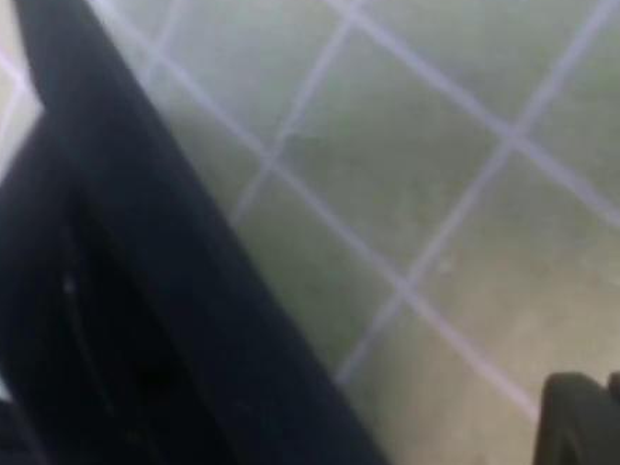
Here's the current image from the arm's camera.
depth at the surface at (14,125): 0.291 m.
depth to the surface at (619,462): 0.088 m.
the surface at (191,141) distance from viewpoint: 0.232 m.
